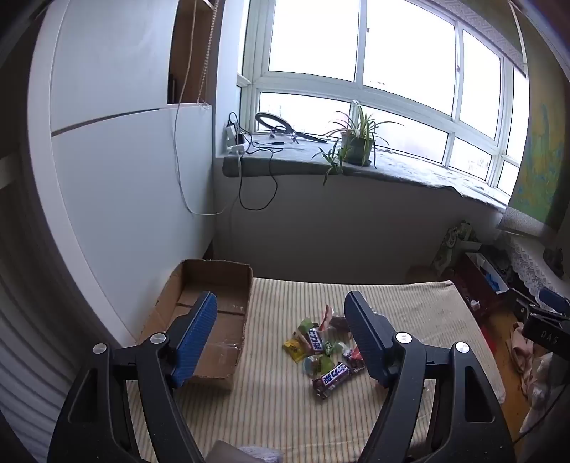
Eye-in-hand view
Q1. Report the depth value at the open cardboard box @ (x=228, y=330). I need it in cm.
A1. Maybe 38.6cm.

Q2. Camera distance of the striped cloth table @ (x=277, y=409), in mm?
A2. Close to 267mm.

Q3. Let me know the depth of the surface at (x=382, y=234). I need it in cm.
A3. That's 87.1cm.

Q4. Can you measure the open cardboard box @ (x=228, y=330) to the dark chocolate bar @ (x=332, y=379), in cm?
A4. Best guess: 21.2cm.

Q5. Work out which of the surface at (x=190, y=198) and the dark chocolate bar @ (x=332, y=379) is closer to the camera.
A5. The dark chocolate bar @ (x=332, y=379) is in front.

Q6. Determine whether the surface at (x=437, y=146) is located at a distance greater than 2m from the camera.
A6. no

